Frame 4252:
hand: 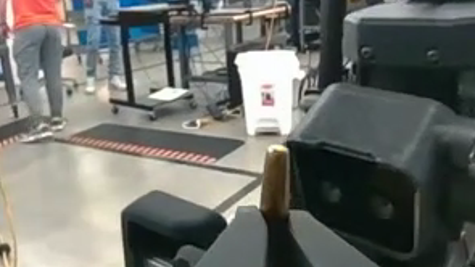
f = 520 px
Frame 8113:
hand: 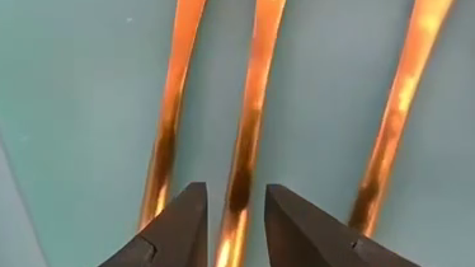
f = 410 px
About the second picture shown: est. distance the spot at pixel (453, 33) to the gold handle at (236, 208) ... 0.07 m.
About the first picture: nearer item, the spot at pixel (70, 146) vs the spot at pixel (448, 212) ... The spot at pixel (448, 212).
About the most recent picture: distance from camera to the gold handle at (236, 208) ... 0.12 m.
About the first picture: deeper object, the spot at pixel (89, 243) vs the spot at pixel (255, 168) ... The spot at pixel (255, 168).
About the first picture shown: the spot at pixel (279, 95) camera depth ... 3.80 m.
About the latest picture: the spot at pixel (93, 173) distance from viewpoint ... 0.13 m.
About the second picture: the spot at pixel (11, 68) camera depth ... 0.13 m.
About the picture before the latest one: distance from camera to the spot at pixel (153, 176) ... 3.30 m.
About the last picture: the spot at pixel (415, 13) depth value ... 0.11 m.
